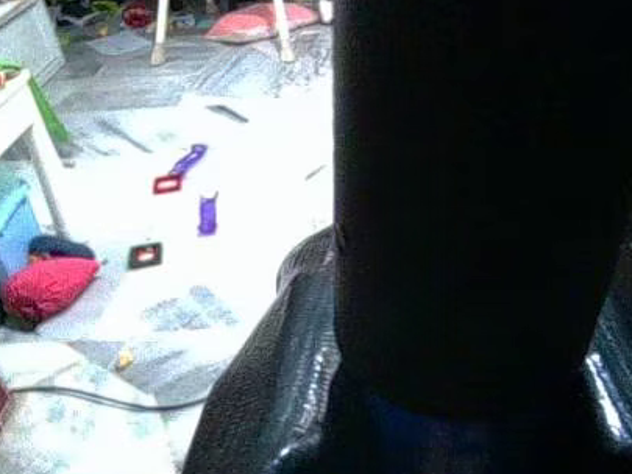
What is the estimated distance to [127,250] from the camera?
1516mm

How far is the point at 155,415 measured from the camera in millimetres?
1127

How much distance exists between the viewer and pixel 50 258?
4.799 ft

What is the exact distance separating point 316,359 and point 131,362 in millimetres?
1239

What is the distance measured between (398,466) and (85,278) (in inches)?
56.09

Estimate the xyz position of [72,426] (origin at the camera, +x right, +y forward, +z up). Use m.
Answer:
(-0.413, 1.133, -0.324)

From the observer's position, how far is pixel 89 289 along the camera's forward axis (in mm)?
1419

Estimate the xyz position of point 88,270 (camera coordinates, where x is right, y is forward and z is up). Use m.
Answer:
(-0.486, 1.413, -0.071)

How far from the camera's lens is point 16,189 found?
143.9cm

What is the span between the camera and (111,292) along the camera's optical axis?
140.5 centimetres

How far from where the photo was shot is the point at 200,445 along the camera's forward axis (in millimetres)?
62

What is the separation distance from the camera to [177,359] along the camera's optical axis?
122.5 centimetres

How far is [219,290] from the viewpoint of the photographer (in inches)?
53.78

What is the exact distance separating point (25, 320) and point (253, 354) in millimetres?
1418

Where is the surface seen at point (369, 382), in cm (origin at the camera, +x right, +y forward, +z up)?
(0.5, 6.3, -1.4)
